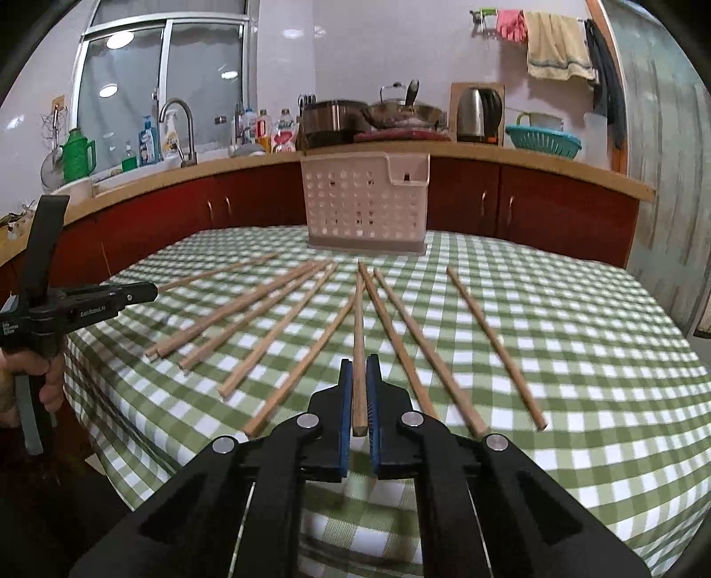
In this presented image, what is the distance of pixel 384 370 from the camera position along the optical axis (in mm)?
188

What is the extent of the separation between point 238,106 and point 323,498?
159.5 cm

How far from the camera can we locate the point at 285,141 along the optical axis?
111.9cm

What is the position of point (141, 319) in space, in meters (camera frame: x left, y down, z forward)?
(0.264, 0.024, 0.256)

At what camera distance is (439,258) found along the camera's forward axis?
1.237ft

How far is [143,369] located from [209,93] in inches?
68.00

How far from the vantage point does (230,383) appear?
0.548 ft

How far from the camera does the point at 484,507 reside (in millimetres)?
48

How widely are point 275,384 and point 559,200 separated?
669 mm

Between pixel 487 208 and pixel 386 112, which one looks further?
pixel 386 112

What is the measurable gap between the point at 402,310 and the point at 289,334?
0.344 ft

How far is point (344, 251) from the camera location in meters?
0.407

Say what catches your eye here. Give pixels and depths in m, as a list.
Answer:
- upright perforated holder (365,205): 0.362 m

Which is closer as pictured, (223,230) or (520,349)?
(520,349)

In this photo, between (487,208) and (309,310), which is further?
(487,208)

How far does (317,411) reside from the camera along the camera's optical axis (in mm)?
84

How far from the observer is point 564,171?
0.424m

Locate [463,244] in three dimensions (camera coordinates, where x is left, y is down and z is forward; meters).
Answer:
(-0.179, -0.094, 0.432)
